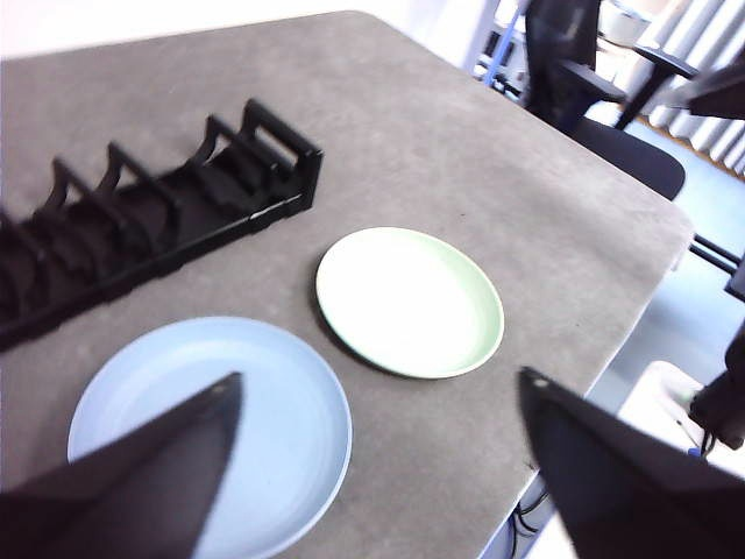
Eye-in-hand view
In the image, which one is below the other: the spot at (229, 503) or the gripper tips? The spot at (229, 503).
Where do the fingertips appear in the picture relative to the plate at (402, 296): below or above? Below.
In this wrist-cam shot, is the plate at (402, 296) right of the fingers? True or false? True.
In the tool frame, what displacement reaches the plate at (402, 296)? 0.9 inches right, then 5.7 inches down, then 16.3 inches forward.
